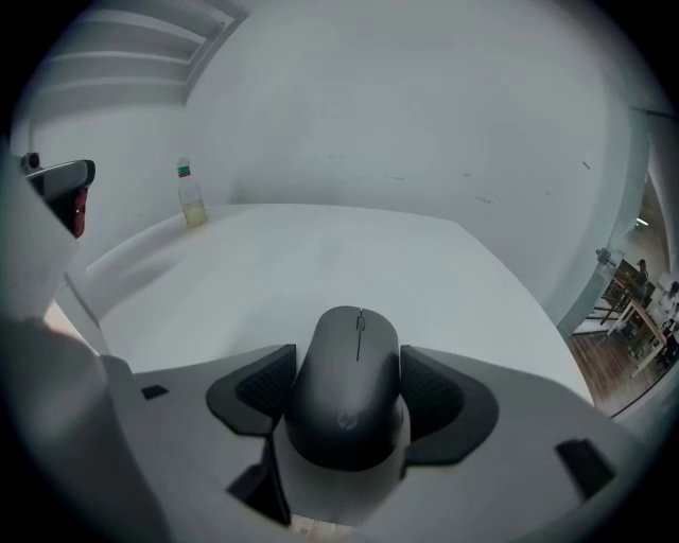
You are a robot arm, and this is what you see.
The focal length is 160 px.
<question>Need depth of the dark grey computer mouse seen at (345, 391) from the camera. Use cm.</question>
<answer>6.7 centimetres</answer>
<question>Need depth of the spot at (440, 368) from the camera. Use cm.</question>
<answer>5.6 centimetres</answer>
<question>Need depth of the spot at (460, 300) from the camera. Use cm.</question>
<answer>17.9 centimetres</answer>
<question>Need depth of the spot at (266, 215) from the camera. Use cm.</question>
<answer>43.8 centimetres</answer>
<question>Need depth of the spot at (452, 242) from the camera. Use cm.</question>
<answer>32.7 centimetres</answer>
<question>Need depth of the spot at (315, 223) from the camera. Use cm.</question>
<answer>38.3 centimetres</answer>
